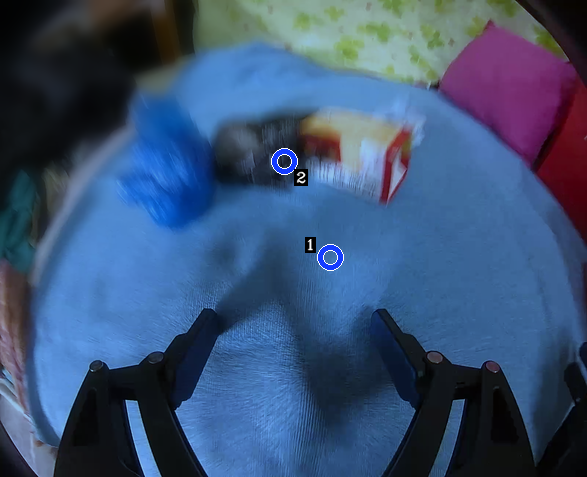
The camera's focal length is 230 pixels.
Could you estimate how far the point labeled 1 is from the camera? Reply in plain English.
From the viewpoint of this photo, the point labeled 1 is 0.136 m away.

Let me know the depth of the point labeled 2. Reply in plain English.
The depth at the point labeled 2 is 0.159 m.

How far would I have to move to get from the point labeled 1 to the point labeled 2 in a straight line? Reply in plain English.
As the crow flies, the point labeled 1 to the point labeled 2 is 0.080 m.

